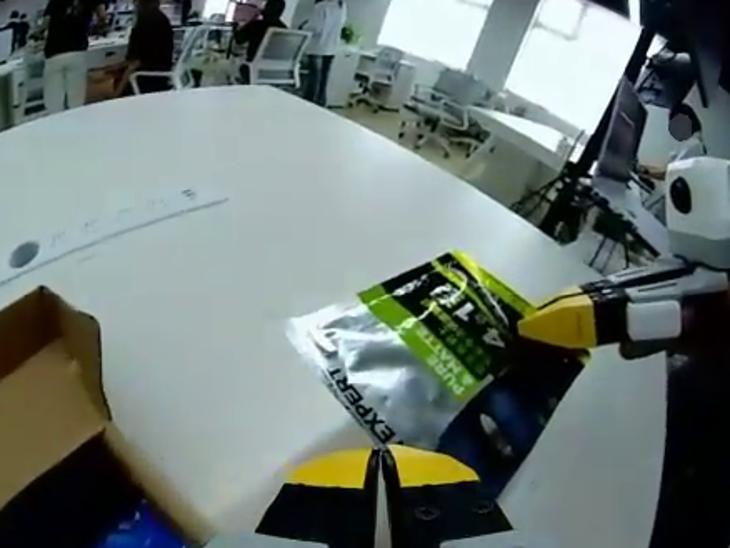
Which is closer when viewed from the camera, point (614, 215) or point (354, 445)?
point (354, 445)

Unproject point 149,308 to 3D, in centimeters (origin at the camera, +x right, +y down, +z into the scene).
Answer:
(-17.3, 2.5, 24.3)

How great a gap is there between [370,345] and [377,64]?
4.81 meters

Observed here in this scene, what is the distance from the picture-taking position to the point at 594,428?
0.849 feet

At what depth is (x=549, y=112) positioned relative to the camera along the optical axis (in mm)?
3812

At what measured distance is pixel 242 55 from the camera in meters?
2.46

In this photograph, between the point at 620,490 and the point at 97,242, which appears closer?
the point at 620,490

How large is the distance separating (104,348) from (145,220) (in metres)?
0.17

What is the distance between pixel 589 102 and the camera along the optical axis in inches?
136.18

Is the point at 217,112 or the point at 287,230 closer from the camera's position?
the point at 287,230

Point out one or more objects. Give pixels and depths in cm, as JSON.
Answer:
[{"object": "green-and-silver pouch", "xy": [422, 353], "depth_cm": 16.0}]

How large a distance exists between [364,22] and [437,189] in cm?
554.5

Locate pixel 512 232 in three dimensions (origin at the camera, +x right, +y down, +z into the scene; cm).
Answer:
(23.7, -7.0, 53.4)

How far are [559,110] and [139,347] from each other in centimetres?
495.2

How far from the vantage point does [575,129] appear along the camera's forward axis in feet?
12.09

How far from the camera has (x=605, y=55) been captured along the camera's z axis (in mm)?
3071

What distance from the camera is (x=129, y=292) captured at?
24.9 centimetres

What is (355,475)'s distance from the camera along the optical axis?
0.274 ft
